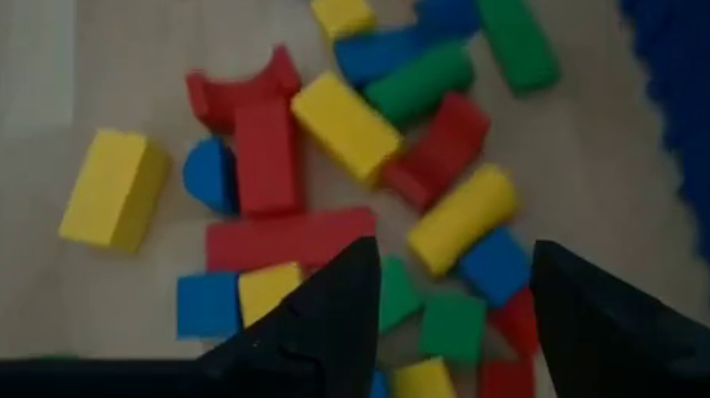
1. Would someone who claims the yellow block seen at [127, 162] lies left of the image centre be mistaken?
No.
2. Which direction, right or left as seen in the image, should the green block seen at [525, 54] be nudged to get it closer to the blue block seen at [209, 320]?
Left.
3. If one arm comes in from the left edge of the photo and another from the right, which arm is farther from the green block seen at [525, 54], left or right?
Left.
4. Calling sorted(objects, key=lambda o: o.y) on pixel coordinates with y pointing down, which is last, the blue block seen at [209, 320] or the green block seen at [525, 54]?
The blue block.
5. Would nudging the camera leftward bring the blue block seen at [209, 320] closer to the middle of the view?
Yes.
6. Would pulling the yellow block seen at [127, 162] to the right bring it closer to the centre of the photo?
Yes.
